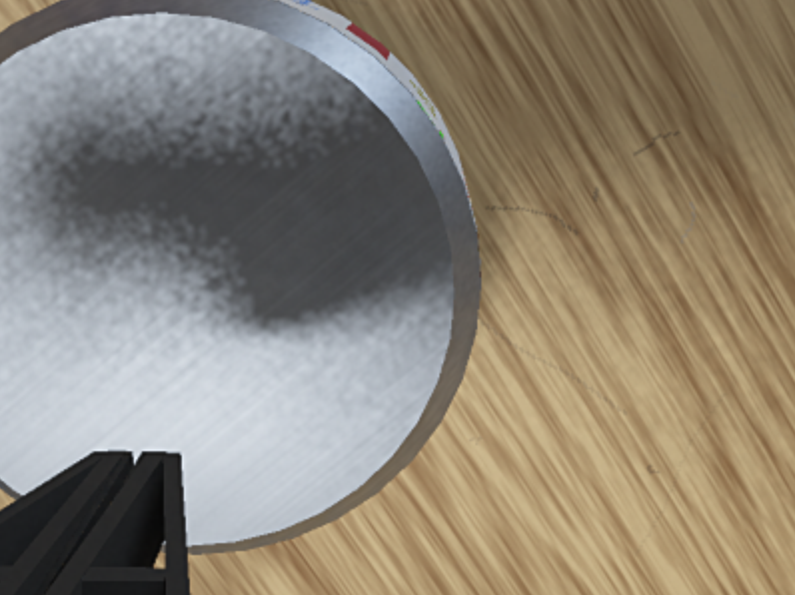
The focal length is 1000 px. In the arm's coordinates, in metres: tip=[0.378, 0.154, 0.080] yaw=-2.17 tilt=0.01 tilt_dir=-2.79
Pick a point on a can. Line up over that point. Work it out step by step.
Can: at (186, 254)
Spot straight below the gripper: (214, 350)
Error right in the image ≈ -0.003 m
Error up in the image ≈ 0.014 m
Image right, in the arm's axes = (cos(yaw), sin(yaw)) = (cos(-2.17), sin(-2.17)) = (-0.564, -0.826)
Image up, in the arm's axes = (-sin(yaw), cos(yaw)) = (0.826, -0.564)
Move = error right * image right + error up * image up = -0.003 * (-0.564, -0.826) + 0.014 * (0.826, -0.564) = (0.013, -0.005) m
Target = tip + move = (0.378, 0.154) + (0.013, -0.005) = (0.391, 0.149) m
Distance to move = sqrt(0.013^2 + (-0.005)^2) = 0.014 m
Already lined up (within 0.02 m)? 0.014 < 0.02, so yes
